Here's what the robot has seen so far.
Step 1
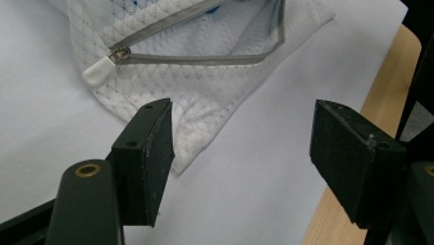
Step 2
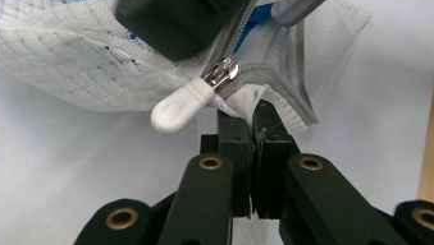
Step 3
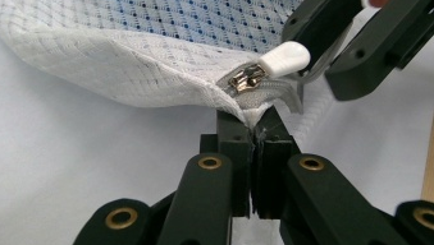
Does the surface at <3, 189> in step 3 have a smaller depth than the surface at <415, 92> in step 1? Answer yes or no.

Yes

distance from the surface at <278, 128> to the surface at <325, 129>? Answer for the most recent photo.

5.0 inches

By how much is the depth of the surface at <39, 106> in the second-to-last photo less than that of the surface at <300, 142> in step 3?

1.5 inches

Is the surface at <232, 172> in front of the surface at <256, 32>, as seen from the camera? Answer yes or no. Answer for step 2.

Yes

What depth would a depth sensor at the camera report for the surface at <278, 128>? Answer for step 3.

3.3 inches

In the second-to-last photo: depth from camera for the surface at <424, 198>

7.8 inches

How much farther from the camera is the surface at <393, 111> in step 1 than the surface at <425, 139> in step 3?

3.3 inches

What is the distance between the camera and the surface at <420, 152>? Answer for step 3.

8.3 inches

